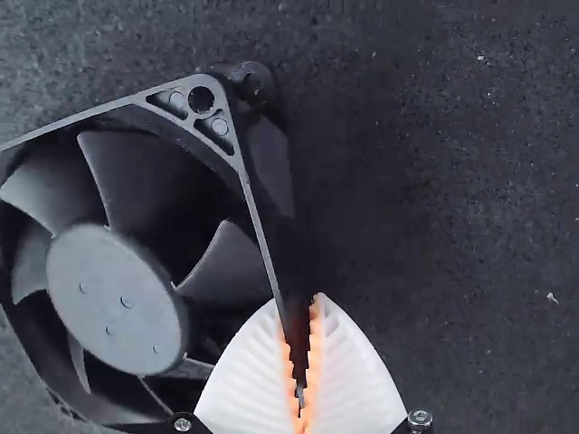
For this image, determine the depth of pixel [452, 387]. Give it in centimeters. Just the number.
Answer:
17.0
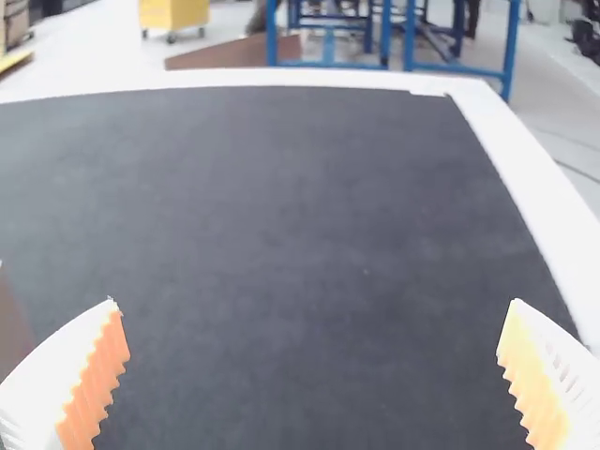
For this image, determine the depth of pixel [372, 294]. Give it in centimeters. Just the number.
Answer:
43.5
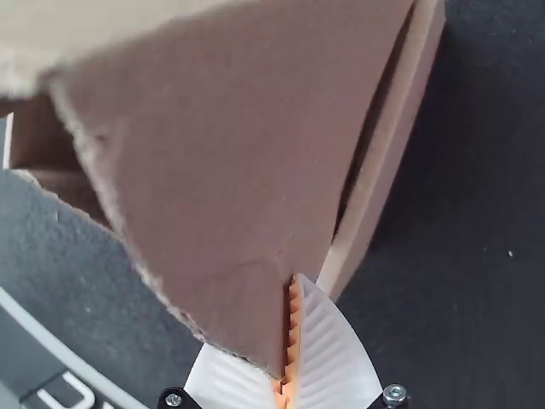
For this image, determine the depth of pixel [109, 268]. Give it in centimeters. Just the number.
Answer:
31.1
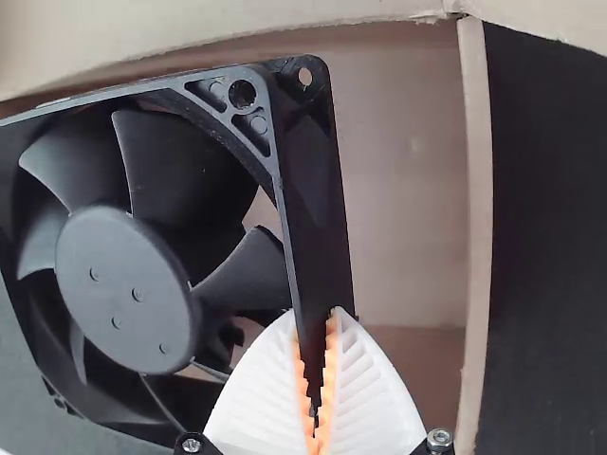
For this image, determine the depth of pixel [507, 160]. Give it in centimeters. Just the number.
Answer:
20.0
